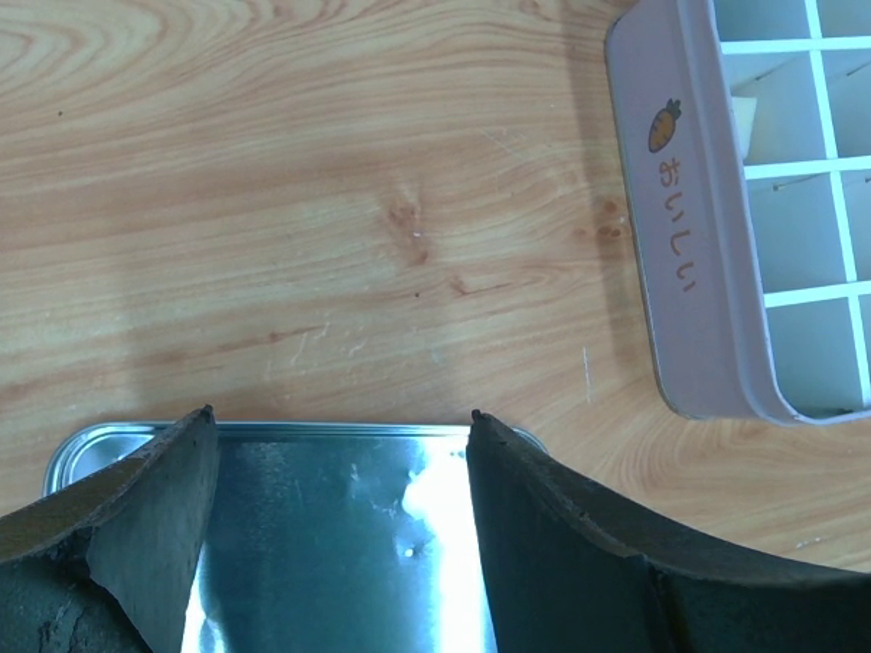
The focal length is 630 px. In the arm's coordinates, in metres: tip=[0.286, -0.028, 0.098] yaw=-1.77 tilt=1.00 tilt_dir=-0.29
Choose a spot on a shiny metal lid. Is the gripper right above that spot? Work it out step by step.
Shiny metal lid: pixel (345, 564)
Where the gripper would land: (307, 422)
Error right in the picture ≈ 0.016 m
Error up in the picture ≈ -0.053 m
Picture right, in the arm's axes = (cos(yaw), sin(yaw)) = (cos(-1.77), sin(-1.77)) = (-0.198, -0.980)
Picture up, in the arm's axes = (-sin(yaw), cos(yaw)) = (0.980, -0.198)
Move = error right · picture right + error up · picture up = 0.016 · (-0.198, -0.980) + (-0.053) · (0.980, -0.198) = (-0.055, -0.005) m
Target = tip + move = (0.286, -0.028) + (-0.055, -0.005) = (0.231, -0.033) m
Length of the move = √((-0.055)² + (-0.005)²) = 0.055 m
Lined up (within 0.02 m)? 0.055 ≥ 0.02, so no
